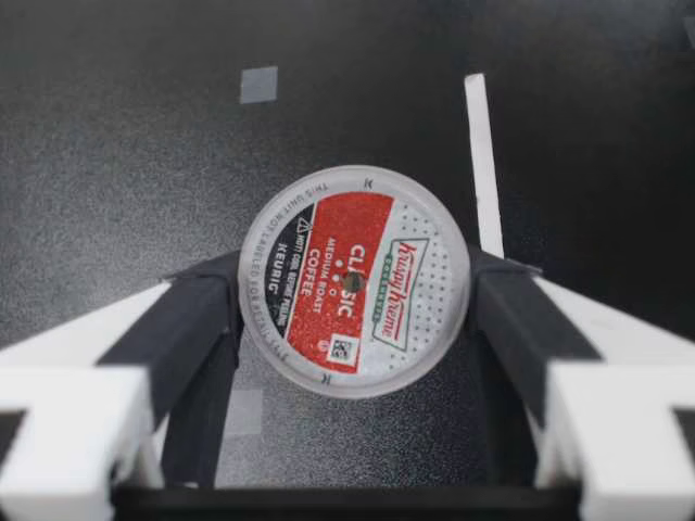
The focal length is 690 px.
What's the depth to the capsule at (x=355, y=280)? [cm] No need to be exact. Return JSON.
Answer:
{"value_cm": 11}
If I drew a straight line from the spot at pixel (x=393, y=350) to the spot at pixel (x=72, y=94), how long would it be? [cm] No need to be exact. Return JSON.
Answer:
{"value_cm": 31}
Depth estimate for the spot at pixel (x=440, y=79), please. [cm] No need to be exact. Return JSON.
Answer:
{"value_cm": 32}
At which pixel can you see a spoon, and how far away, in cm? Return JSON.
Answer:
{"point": null, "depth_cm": null}
